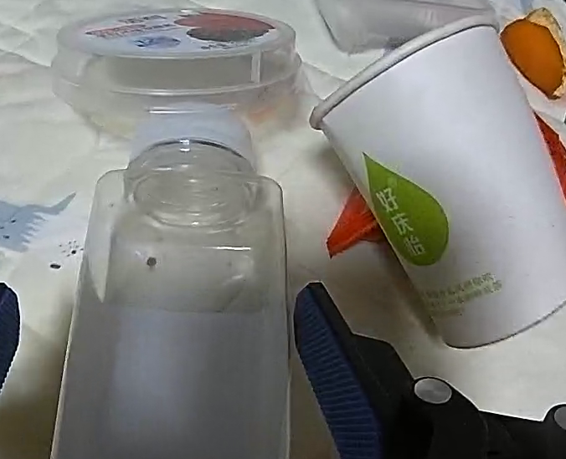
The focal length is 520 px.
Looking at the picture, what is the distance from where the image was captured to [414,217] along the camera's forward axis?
13.7cm

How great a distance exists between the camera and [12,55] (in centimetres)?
19.8

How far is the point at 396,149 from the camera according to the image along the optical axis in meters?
0.134

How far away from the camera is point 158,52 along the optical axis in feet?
0.529

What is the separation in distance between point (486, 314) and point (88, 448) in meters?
0.106

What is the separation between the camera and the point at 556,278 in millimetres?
132

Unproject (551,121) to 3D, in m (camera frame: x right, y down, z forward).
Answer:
(0.144, -0.050, 0.242)

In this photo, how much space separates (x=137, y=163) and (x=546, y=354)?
0.164m

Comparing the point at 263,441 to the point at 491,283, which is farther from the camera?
the point at 491,283

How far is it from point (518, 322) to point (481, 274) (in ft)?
0.060

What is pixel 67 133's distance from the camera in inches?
7.19

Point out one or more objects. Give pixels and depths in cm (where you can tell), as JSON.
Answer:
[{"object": "clear lidded tub", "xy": [175, 61]}, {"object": "red wrapper", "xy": [355, 224], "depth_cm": 18.3}, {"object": "white paper cup", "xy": [455, 178], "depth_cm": 13.1}, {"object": "clear plastic bottle", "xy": [171, 395]}]

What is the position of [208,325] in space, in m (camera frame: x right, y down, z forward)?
(-0.017, 0.023, 0.122)

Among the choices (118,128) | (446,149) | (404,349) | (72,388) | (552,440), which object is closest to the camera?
(552,440)

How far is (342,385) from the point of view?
95mm

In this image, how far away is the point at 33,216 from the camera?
163 mm

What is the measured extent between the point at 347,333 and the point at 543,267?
0.069 meters
